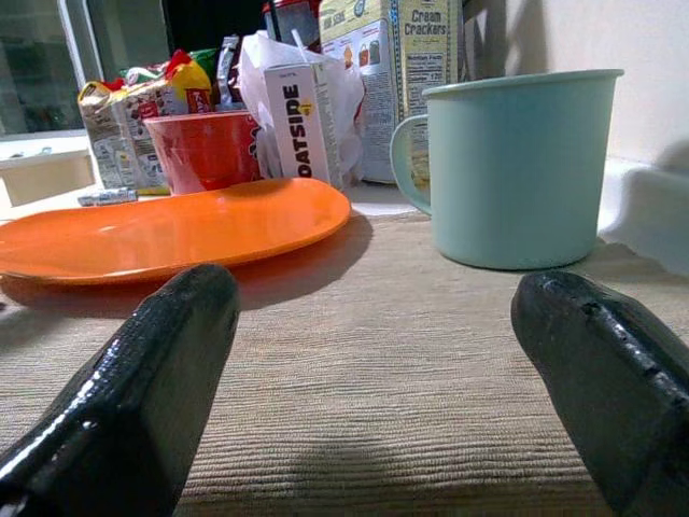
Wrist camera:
**I need to know: is the surface at <612, 425> nearer the camera than the surface at <109, 299> is? True or false?**
true

**Give me the range from the camera to the surface at <259, 257>. Use inches. No need to be exact. Write numbers in words.**
eight inches

**Estimate the camera's range to the mug at <518, 166>. Use inches. No need to be exact. Write numbers in words.**
seven inches

**Depth reading at the surface at <657, 326> (inches)? No need to be exact. Write numbers in words.**
three inches

